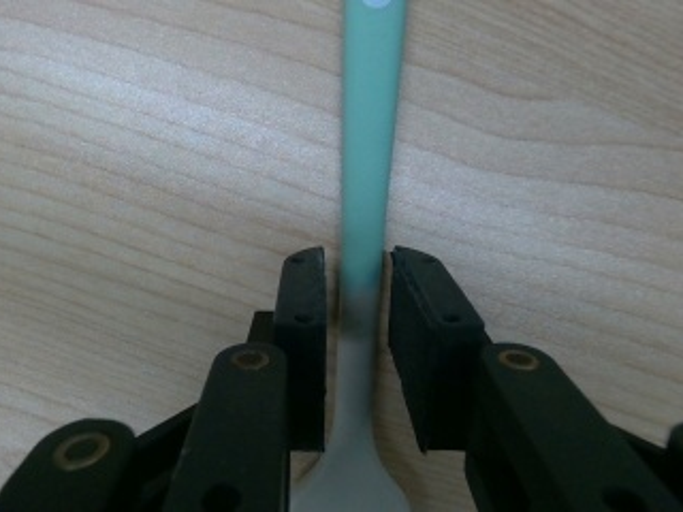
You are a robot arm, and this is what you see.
The direct distance between the point at <41, 338> and the pale green utensil at <370, 161> works out to 3.7 inches.
The distance from the camera to the pale green utensil at <370, 161> is 4.3 inches.
The distance from the point at <184, 180> to the point at <590, 252> is 4.0 inches.
The segment joining the point at <534, 355> and the point at <509, 385> has a length of 0.4 inches.
As far as I can tell, the point at <259, 216> is 4.5 inches from the camera.
